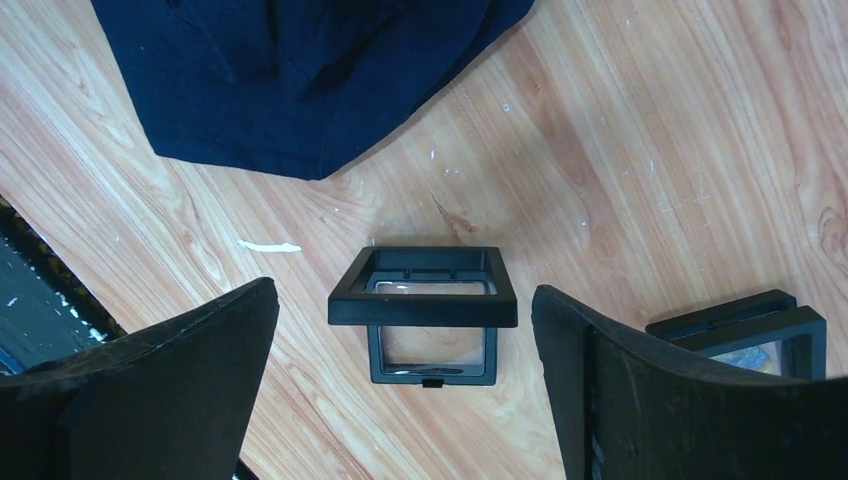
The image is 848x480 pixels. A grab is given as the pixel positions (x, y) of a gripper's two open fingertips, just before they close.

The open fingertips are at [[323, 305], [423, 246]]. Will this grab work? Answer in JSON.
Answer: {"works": false, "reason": "slips"}

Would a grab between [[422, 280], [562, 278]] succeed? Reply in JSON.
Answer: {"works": false, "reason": "finger_hits_object"}

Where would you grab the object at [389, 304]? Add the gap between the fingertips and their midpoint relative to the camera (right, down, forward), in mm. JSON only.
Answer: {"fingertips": [[321, 283], [530, 290]], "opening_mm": 89, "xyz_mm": [2, 21, 181]}

